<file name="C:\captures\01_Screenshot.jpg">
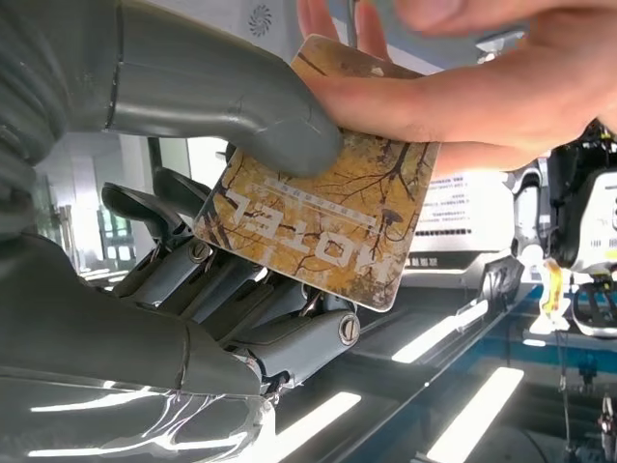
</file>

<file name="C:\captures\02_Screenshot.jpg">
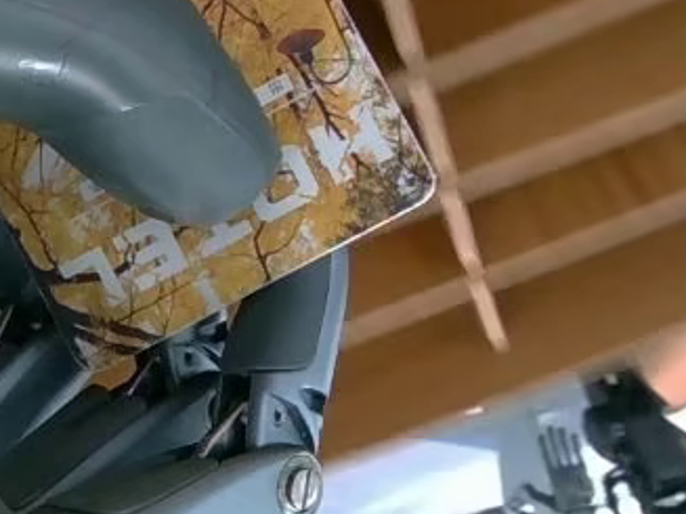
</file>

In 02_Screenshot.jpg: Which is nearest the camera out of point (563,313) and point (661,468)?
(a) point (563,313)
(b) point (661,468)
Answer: a
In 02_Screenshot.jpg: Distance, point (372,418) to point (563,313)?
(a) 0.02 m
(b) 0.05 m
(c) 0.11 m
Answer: b
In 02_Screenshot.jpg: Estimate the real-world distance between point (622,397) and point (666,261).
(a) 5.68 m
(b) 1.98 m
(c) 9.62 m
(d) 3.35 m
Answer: b
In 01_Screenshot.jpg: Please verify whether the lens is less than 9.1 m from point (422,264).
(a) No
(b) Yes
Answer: b
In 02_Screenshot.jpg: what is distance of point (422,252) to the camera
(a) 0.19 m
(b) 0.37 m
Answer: a
